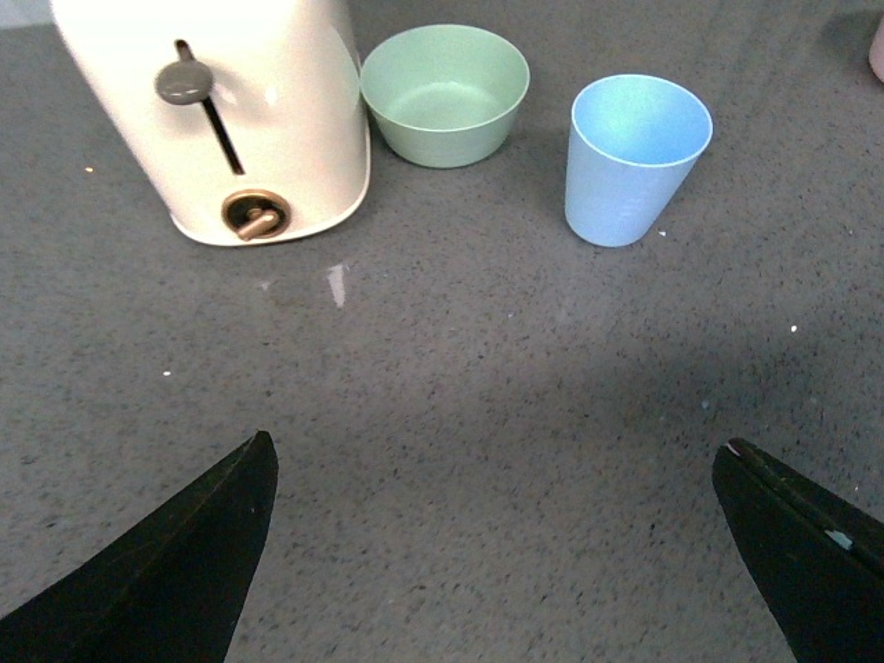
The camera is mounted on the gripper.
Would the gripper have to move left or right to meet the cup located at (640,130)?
right
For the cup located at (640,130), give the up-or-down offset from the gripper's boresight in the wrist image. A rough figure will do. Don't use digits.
up: one centimetre
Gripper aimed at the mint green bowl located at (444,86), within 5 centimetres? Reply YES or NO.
YES
